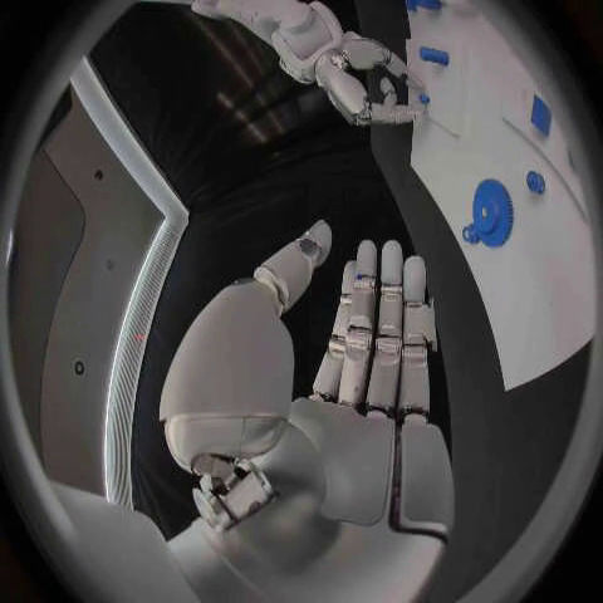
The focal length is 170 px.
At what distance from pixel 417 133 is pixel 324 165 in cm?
86.4

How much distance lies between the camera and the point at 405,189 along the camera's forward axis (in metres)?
0.360

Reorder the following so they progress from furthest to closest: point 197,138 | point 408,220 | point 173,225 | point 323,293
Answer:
point 173,225, point 197,138, point 323,293, point 408,220

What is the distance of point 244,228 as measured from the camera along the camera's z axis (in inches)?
39.85

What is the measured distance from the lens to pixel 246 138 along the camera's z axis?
91.6cm

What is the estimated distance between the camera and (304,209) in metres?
0.890

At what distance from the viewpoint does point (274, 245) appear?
2.891 ft

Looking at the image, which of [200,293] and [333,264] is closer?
[333,264]

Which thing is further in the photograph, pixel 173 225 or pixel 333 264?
pixel 173 225

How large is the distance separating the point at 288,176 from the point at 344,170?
0.375 metres

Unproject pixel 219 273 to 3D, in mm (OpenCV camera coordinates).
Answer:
(-518, -140, 972)

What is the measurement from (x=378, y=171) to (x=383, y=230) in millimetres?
339

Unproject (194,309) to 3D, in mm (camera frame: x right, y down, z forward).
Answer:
(-703, 39, 969)

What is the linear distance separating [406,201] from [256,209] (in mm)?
908

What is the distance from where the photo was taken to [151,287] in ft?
3.615

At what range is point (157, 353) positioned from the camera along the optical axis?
1013 mm

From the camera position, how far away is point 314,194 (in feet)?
2.960
